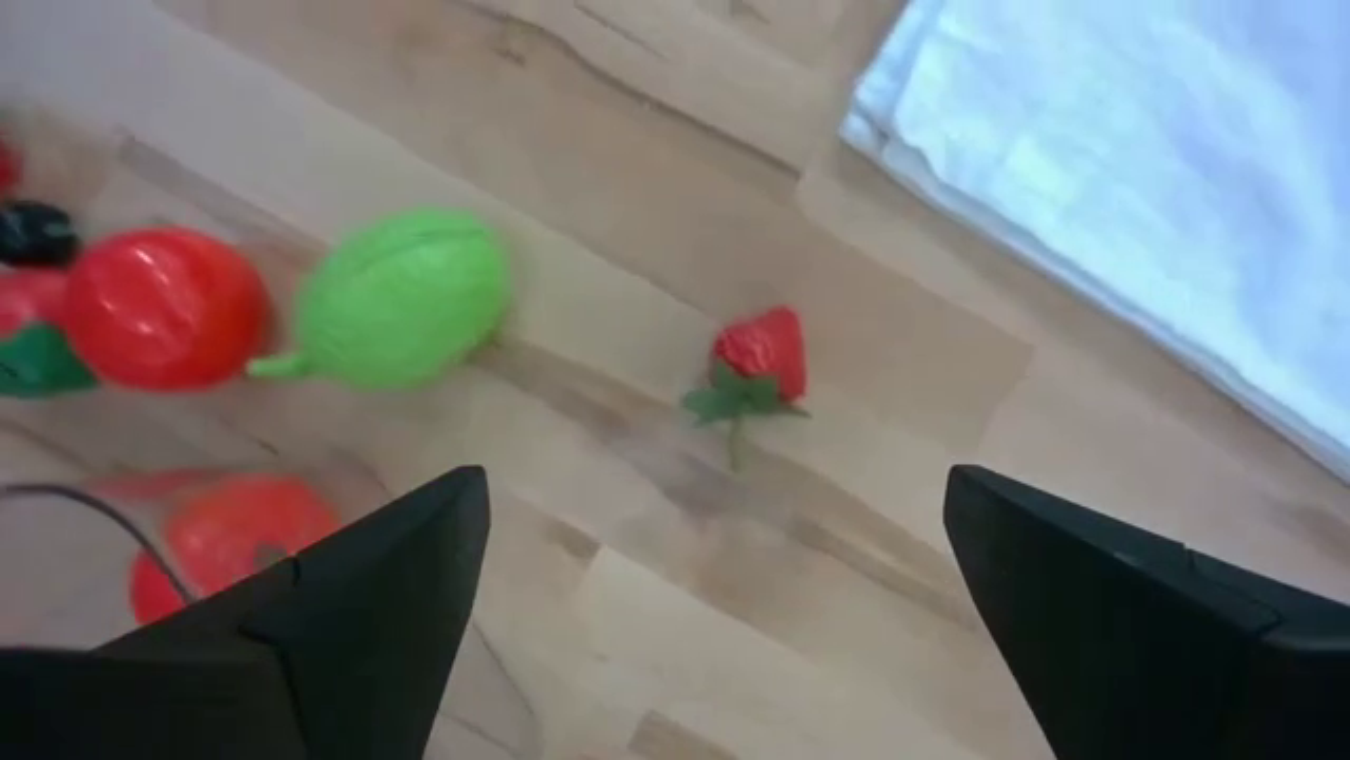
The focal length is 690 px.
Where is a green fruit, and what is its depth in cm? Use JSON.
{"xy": [406, 296], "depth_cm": 19.8}
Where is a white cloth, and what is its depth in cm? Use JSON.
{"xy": [1123, 129], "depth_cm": 21.4}
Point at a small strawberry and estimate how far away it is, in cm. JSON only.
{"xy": [756, 376], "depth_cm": 20.4}
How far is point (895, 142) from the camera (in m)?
0.216
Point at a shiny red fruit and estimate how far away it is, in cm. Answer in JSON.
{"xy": [165, 319], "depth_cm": 20.9}
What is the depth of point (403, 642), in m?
0.076
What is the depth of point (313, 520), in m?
0.223
